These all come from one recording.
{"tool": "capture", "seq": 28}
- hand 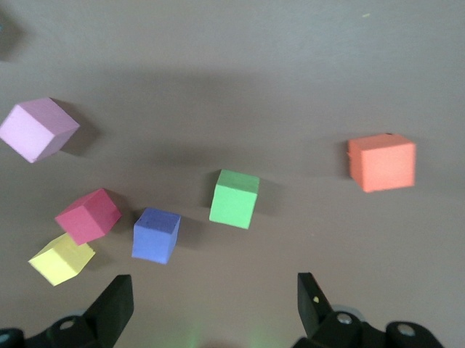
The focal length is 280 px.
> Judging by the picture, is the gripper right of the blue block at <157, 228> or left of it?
Right
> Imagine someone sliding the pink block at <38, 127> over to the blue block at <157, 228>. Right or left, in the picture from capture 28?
Right
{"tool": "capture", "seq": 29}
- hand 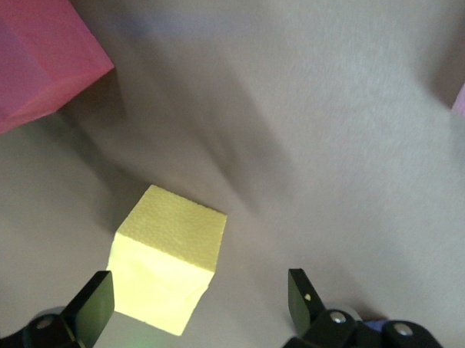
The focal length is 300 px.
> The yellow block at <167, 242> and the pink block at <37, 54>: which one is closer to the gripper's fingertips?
The yellow block
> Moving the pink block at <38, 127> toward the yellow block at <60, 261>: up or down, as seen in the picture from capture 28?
Down
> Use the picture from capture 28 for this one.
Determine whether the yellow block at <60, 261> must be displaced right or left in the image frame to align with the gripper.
Right
